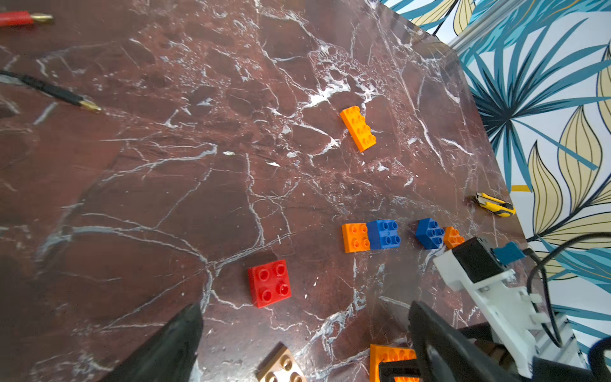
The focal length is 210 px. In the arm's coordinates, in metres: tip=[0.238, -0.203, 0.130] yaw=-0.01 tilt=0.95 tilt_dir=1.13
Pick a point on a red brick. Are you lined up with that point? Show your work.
Red brick: at (269, 283)
Spot straight below the gripper: (237, 294)
Gap right in the picture ≈ 0.022 m
Gap up in the picture ≈ 0.009 m
Picture right, in the arm's axes = (cos(yaw), sin(yaw)) = (cos(-0.01), sin(-0.01)) = (1.000, -0.010)
Picture up, in the arm's axes = (-sin(yaw), cos(yaw)) = (0.010, 1.000)
Move = gap right * picture right + gap up * picture up = 0.022 * (1.000, -0.010) + 0.009 * (0.010, 1.000) = (0.022, 0.009) m
New position = tip + move = (0.238, -0.203) + (0.022, 0.009) = (0.260, -0.194) m
Distance to move = sqrt(0.022^2 + 0.009^2) = 0.024 m
Lined up (within 0.02 m)? 0.024 >= 0.02, so no
